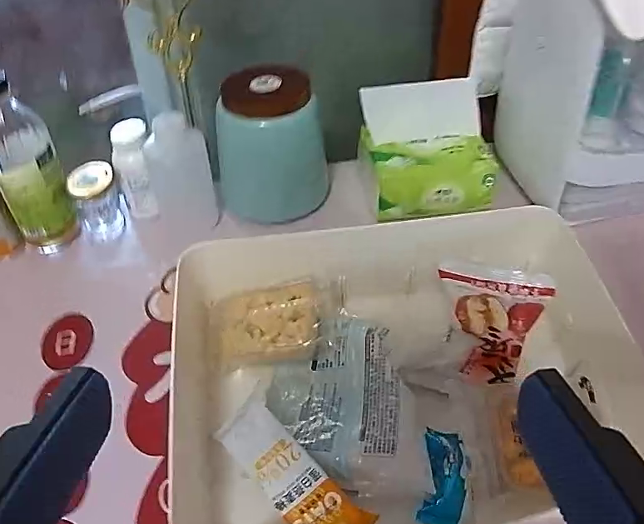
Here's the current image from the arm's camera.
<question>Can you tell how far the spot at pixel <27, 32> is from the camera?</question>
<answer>approx. 42 centimeters</answer>
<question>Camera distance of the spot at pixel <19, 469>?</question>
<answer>approx. 7 centimeters</answer>
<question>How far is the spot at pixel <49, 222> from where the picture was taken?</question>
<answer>approx. 48 centimeters</answer>
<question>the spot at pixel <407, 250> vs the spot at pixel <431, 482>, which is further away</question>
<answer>the spot at pixel <407, 250></answer>
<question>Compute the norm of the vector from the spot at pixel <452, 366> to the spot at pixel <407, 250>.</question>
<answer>approx. 11 centimeters</answer>
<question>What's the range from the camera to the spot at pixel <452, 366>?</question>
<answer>approx. 35 centimeters</answer>
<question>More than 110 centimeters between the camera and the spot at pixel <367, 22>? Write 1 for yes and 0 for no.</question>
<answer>0</answer>
